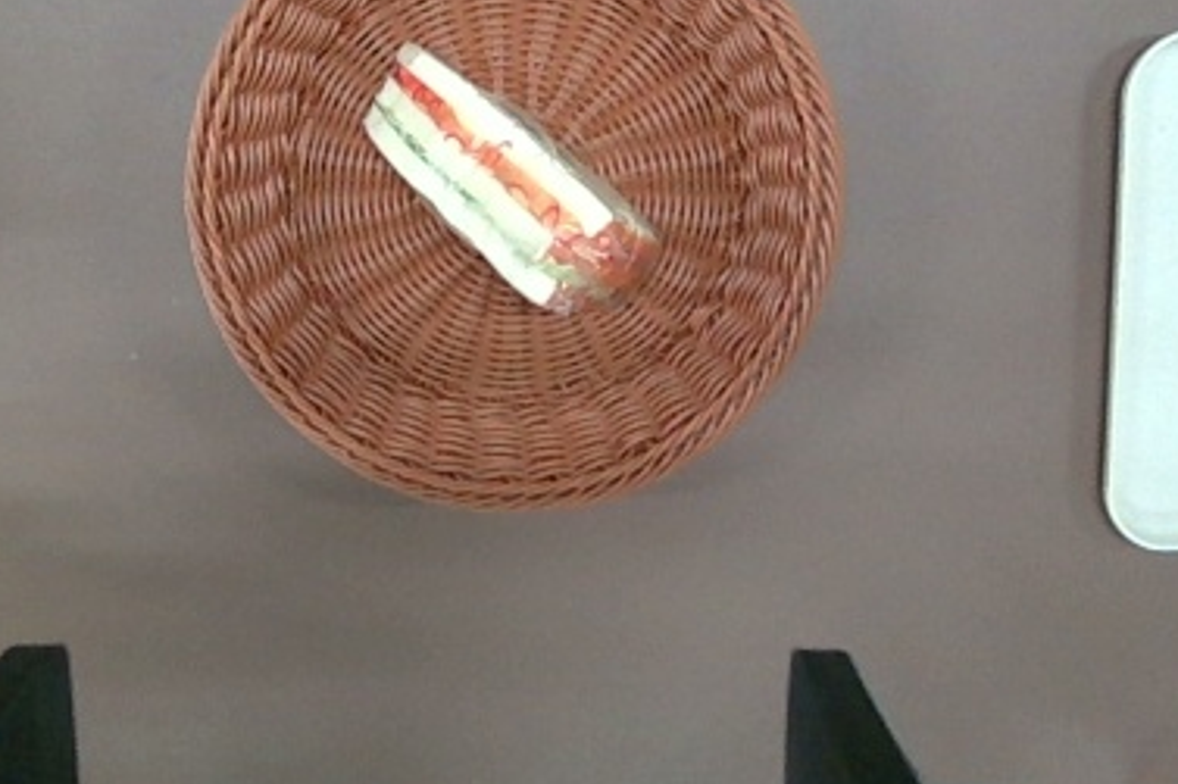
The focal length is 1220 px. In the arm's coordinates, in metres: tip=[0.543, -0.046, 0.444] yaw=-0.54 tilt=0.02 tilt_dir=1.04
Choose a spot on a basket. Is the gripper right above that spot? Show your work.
Basket: at (273, 263)
Where the gripper would land: (501, 257)
Gap right in the image ≈ -0.107 m
Gap up in the image ≈ 0.002 m
Image right, in the arm's axes = (cos(yaw), sin(yaw)) = (cos(-0.54), sin(-0.54)) = (0.858, -0.514)
Image up, in the arm's axes = (-sin(yaw), cos(yaw)) = (0.514, 0.858)
Move = gap right × image right + gap up × image up = -0.107 × (0.858, -0.514) + 0.002 × (0.514, 0.858) = (-0.091, 0.057) m
Goal = tip + move = (0.543, -0.046) + (-0.091, 0.057) = (0.452, 0.011) m
Length of the move = √((-0.091)² + 0.057²) = 0.107 m
Lined up (within 0.02 m)? 0.107 ≥ 0.02, so no
